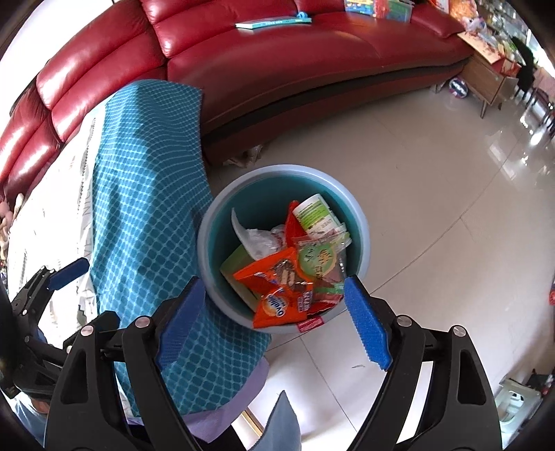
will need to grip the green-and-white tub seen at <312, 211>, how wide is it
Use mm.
48 mm

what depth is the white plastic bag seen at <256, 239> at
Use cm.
28.6 cm

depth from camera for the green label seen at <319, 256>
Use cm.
26.3 cm

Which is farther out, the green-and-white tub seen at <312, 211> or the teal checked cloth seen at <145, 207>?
the green-and-white tub

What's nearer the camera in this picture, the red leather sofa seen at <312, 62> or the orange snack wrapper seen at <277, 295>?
the orange snack wrapper

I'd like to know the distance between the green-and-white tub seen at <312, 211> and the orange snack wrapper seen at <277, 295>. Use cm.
12.8 cm

